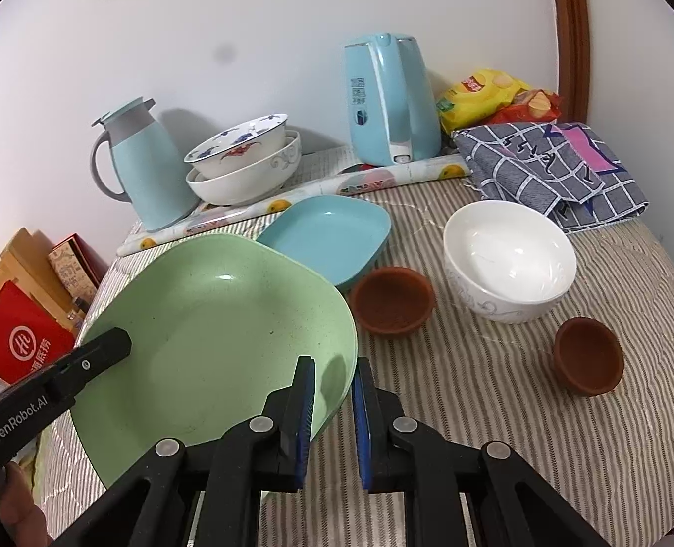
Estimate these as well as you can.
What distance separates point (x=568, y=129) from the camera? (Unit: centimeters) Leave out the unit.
33.1

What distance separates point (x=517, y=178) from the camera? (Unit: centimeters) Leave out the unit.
28.6

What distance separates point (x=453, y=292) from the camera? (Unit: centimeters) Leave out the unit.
27.5

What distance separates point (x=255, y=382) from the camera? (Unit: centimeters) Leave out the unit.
14.0

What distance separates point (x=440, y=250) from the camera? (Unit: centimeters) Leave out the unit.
31.2

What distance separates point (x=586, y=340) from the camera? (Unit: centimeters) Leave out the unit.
18.6

